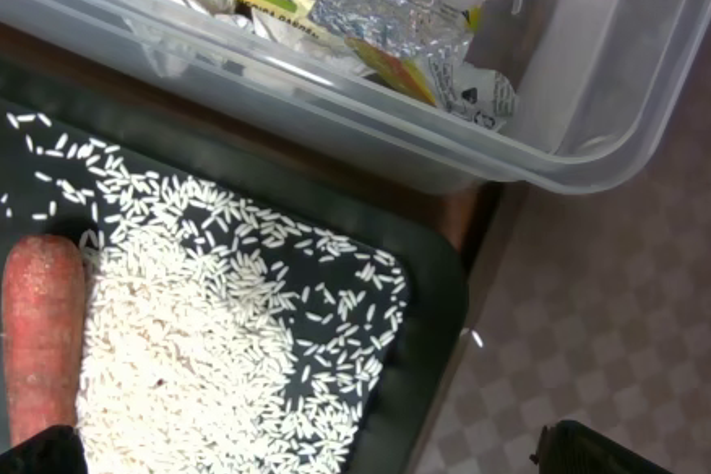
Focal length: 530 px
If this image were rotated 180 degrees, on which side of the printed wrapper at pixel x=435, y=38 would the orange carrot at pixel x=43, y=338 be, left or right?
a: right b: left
a
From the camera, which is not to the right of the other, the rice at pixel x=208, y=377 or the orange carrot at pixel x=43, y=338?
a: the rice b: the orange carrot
b
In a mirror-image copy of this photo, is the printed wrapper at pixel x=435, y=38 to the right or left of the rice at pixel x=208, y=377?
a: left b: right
a
